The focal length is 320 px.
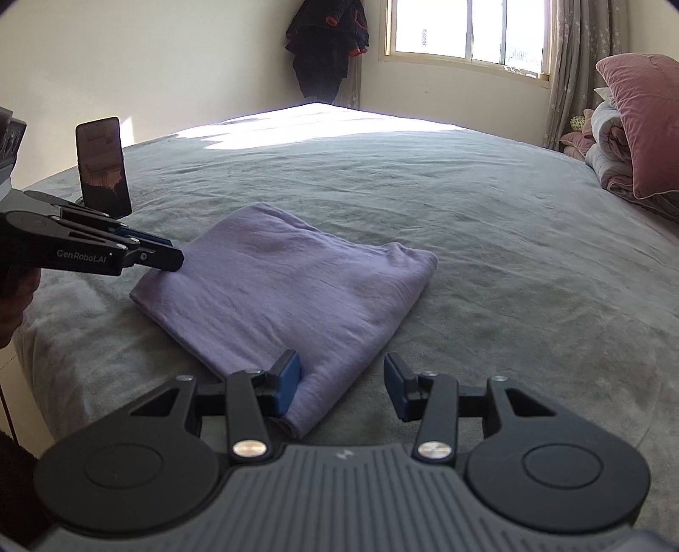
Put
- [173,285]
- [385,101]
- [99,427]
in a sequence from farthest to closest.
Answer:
[385,101], [173,285], [99,427]

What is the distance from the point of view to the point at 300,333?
0.181 metres

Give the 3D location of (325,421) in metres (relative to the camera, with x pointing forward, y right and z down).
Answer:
(0.149, -0.009, 0.070)

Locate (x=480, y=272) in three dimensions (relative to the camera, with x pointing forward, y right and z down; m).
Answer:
(0.273, 0.127, -0.009)

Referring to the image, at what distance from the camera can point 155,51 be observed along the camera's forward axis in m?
1.180

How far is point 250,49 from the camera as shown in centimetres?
173.7

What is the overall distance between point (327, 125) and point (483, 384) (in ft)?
3.472

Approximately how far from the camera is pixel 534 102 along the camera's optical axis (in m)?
1.797

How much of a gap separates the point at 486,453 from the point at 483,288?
8.72 inches

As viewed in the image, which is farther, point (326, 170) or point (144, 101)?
point (144, 101)

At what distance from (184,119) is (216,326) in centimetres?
193.9

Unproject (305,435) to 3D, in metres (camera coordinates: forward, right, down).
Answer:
(0.133, -0.017, 0.070)

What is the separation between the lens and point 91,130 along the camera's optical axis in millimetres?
315

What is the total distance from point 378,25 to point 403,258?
110.48 inches

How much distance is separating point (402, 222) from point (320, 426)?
26.4 centimetres

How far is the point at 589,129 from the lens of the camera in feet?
3.967

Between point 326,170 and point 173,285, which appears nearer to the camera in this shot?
point 173,285

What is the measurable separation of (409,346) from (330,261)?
0.091 m

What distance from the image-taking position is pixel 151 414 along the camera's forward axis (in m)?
0.066

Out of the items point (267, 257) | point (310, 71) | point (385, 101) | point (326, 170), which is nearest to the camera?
point (267, 257)

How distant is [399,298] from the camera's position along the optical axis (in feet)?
0.689

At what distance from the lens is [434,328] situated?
0.210 metres

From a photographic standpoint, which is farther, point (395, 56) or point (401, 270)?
point (395, 56)
